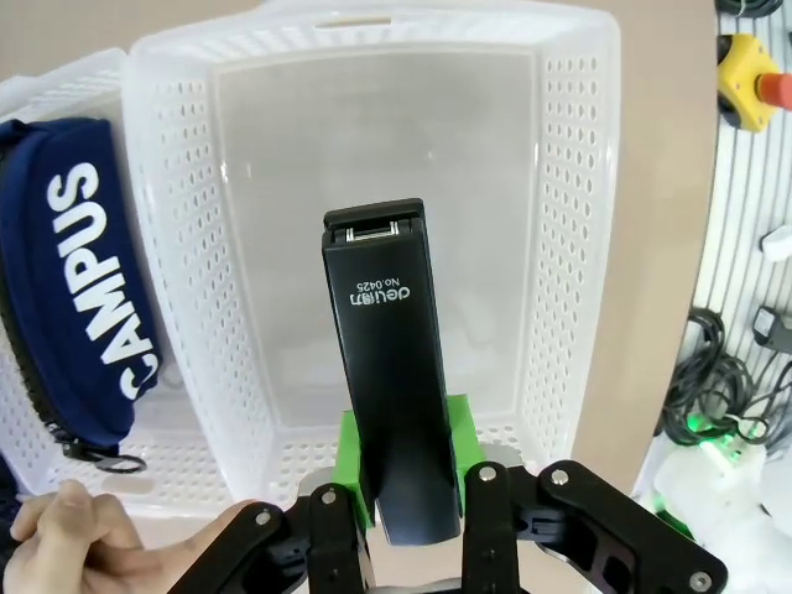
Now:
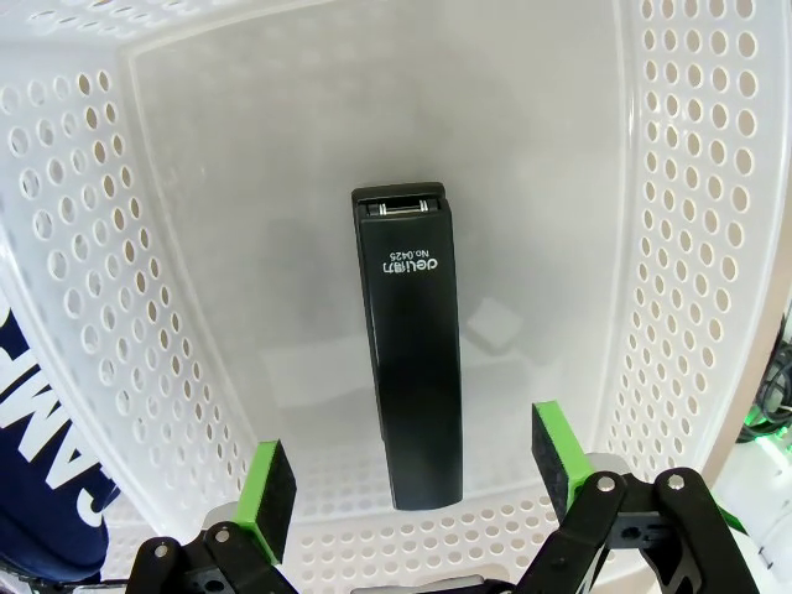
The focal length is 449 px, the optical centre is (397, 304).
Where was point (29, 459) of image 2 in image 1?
[92, 338]
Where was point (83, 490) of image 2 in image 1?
[128, 369]
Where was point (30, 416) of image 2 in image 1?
[100, 307]
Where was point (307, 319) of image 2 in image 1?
[309, 259]
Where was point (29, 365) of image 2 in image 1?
[110, 269]
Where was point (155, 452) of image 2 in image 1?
[199, 325]
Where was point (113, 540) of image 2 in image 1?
[125, 444]
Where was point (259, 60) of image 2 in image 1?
[298, 88]
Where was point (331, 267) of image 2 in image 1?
hidden
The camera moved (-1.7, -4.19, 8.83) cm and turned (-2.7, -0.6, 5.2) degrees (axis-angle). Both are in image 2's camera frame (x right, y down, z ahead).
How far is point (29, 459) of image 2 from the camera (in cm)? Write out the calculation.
Same point in image 1: (92, 338)
Lens distortion: too large to triangulate
Depth by eye ≈ 13.9 cm
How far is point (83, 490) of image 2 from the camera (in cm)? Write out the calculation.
Same point in image 1: (128, 369)
Lens distortion: too large to triangulate
Depth by eye ≈ 15.7 cm
